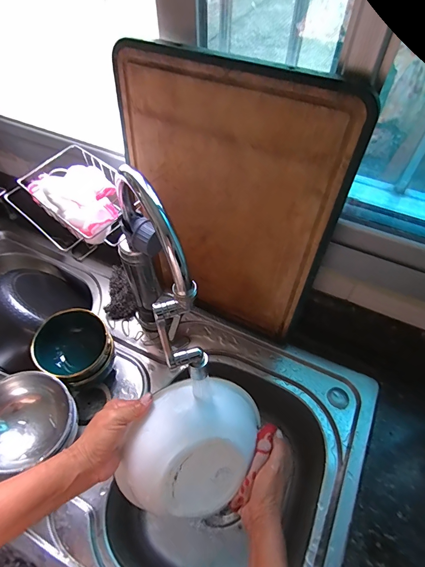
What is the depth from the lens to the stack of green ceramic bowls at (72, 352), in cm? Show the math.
Edges: (29, 347), (114, 347)
Physical span across the line of sight ≈ 13.3 cm
Span in the image = 114 - 29 = 85 px
Focal length ≈ 340 px
Depth = focal length · physical span / span in the image = 340 · 13.3 / 85 = 53.2 cm
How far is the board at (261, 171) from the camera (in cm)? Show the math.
Edges: (260, 62), (260, 333)
Physical span across the line of sight ≈ 38.1 cm
Span in the image = 333 - 62 = 271 px
Depth = focal length · physical span / span in the image = 340 · 38.1 / 271 = 47.8 cm
